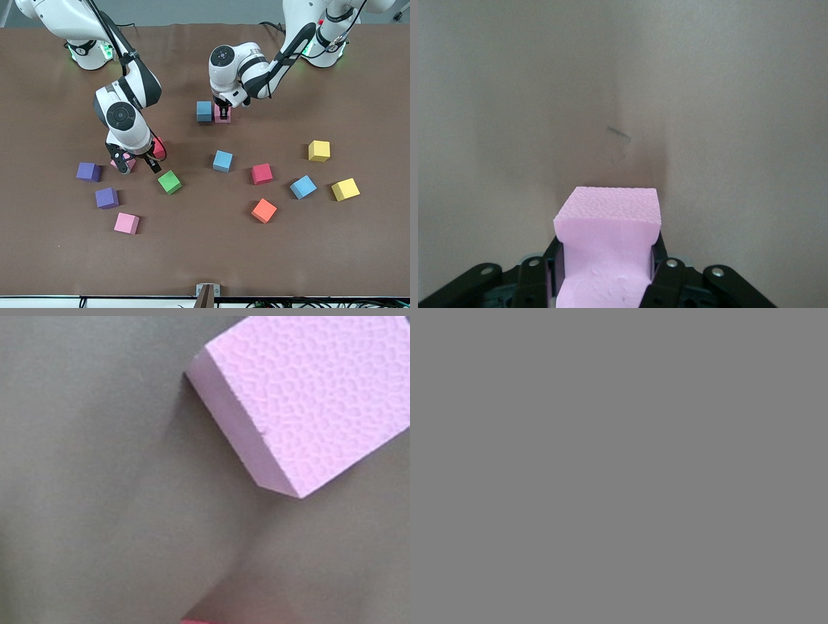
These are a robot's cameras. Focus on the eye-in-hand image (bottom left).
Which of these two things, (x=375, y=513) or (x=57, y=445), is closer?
(x=57, y=445)

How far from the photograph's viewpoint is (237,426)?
0.225 m

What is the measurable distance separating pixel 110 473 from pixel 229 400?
69 millimetres

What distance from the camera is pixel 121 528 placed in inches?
10.00

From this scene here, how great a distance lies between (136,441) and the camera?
253 mm

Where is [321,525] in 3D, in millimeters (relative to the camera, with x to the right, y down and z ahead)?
(51, 25, 269)

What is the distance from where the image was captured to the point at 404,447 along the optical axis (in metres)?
0.273

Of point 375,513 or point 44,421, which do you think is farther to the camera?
point 375,513

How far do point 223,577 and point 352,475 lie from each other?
0.238 feet

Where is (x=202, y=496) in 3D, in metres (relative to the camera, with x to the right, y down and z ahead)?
(-0.002, 0.012, 0.259)

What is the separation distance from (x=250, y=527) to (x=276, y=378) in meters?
0.085

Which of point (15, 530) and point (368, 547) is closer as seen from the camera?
point (15, 530)

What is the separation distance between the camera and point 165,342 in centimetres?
25.4

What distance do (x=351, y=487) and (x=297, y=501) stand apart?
0.080 ft

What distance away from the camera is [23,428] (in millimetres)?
245

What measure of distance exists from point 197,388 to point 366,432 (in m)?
0.076

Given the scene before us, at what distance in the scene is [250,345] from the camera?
19.7 cm

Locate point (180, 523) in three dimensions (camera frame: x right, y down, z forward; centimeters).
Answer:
(-1.1, 2.4, 25.8)

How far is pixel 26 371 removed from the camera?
0.244 meters

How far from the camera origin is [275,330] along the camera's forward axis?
0.650 feet

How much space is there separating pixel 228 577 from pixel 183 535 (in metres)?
0.028
